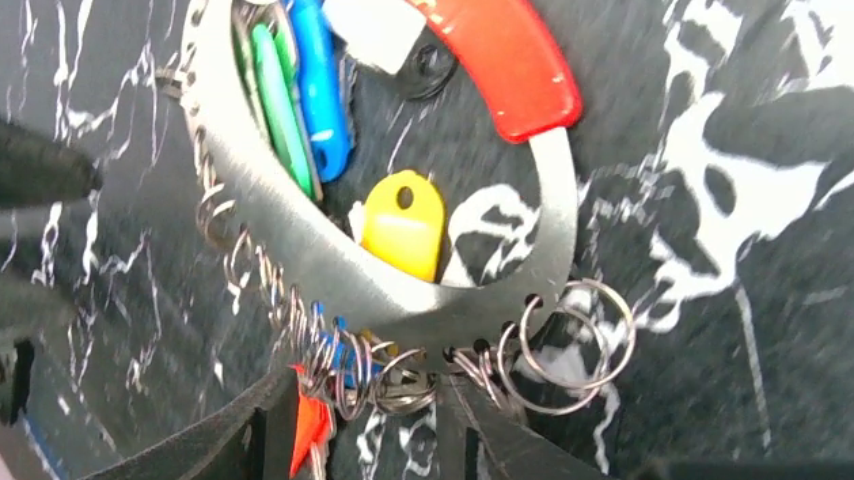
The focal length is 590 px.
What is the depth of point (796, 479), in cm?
3.3
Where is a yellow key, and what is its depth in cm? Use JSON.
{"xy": [403, 229], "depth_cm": 14.7}
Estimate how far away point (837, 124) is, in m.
0.10
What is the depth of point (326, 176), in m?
0.16
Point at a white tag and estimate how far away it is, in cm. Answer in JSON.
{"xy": [379, 25], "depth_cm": 14.1}
